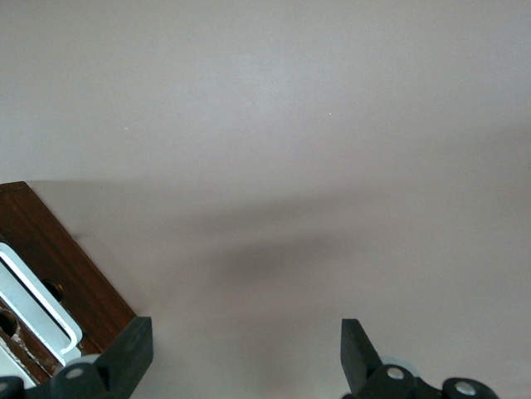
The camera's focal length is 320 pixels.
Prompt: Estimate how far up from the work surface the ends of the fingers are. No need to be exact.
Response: I'd estimate 40 cm.

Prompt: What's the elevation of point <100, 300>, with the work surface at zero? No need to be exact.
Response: It's 5 cm up.

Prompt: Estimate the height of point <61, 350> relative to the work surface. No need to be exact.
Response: Its height is 18 cm.

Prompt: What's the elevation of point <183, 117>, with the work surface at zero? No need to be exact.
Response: It's 0 cm up.

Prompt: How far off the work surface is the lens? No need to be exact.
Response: It's 54 cm up.

